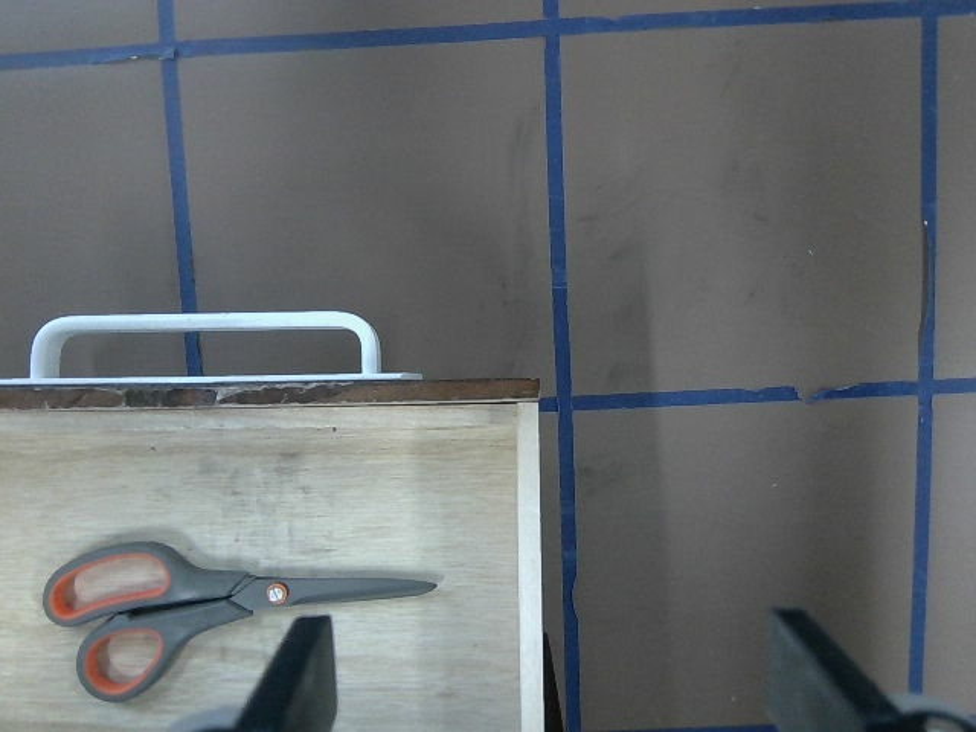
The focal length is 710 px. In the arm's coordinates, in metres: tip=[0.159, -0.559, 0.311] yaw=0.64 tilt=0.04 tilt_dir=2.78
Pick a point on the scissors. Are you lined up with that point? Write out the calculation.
Scissors: pixel (160, 601)
Spot straight below the gripper: (527, 473)
Offset right in the picture ≈ -0.188 m
Offset up in the picture ≈ -0.071 m
Picture right, in the arm's axes = (cos(yaw), sin(yaw)) = (cos(0.64), sin(0.64)) = (0.802, 0.597)
Picture up, in the arm's axes = (-sin(yaw), cos(yaw)) = (-0.597, 0.802)
Move = offset right * picture right + offset up * picture up = -0.188 * (0.802, 0.597) + (-0.071) * (-0.597, 0.802) = (-0.108, -0.169) m
New position = tip + move = (0.159, -0.559) + (-0.108, -0.169) = (0.051, -0.728) m
Length of the move = sqrt((-0.108)^2 + (-0.169)^2) = 0.201 m
Lined up (within 0.02 m)? 0.201 >= 0.02, so no
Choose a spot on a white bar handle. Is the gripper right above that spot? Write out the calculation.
White bar handle: pixel (52, 336)
Spot straight below the gripper: (527, 473)
Offset right in the picture ≈ -0.228 m
Offset up in the picture ≈ 0.065 m
Picture right, in the arm's axes = (cos(yaw), sin(yaw)) = (cos(0.64), sin(0.64)) = (0.802, 0.597)
Picture up, in the arm's axes = (-sin(yaw), cos(yaw)) = (-0.597, 0.802)
Move = offset right * picture right + offset up * picture up = -0.228 * (0.802, 0.597) + 0.065 * (-0.597, 0.802) = (-0.222, -0.084) m
New position = tip + move = (0.159, -0.559) + (-0.222, -0.084) = (-0.063, -0.643) m
Length of the move = sqrt((-0.222)^2 + (-0.084)^2) = 0.237 m
Lined up (within 0.02 m)? 0.237 >= 0.02, so no
